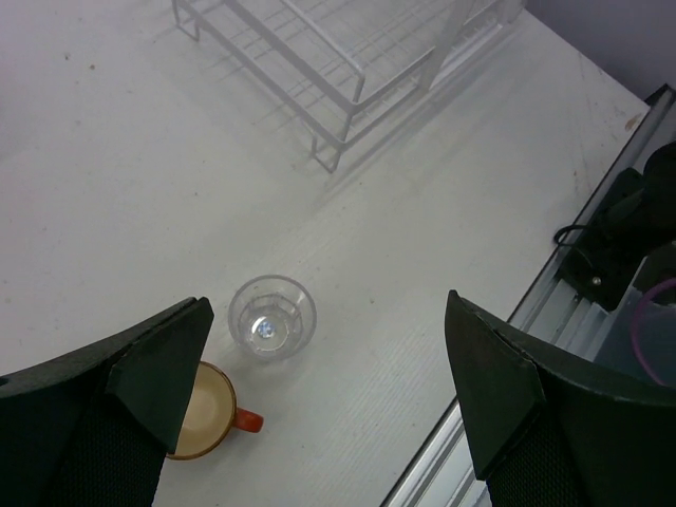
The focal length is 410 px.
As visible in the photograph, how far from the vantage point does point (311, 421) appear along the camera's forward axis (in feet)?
1.126

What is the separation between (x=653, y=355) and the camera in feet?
1.418

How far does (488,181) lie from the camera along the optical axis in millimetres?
475

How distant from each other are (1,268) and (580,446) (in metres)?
0.421

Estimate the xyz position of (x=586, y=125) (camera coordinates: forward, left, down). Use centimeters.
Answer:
(54.4, -32.3, -17.6)

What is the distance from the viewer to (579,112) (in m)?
0.551

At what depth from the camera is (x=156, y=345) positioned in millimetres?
110

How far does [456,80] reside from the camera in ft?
1.721

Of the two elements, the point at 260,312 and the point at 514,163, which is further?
the point at 514,163

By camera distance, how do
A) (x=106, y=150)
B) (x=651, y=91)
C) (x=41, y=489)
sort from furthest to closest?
(x=651, y=91), (x=106, y=150), (x=41, y=489)

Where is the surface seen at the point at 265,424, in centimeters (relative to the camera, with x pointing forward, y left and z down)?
(33.6, 6.5, 13.7)

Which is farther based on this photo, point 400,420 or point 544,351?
point 400,420

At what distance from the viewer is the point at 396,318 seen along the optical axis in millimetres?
392

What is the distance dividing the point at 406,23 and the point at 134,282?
46.3cm

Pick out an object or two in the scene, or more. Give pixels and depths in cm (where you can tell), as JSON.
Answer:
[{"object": "small clear glass", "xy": [273, 318]}, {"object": "short orange-handled cup", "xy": [206, 410], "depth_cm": 28.5}]

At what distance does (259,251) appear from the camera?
1.272 ft

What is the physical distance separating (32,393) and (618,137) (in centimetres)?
66.3

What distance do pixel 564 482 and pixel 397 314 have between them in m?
0.324
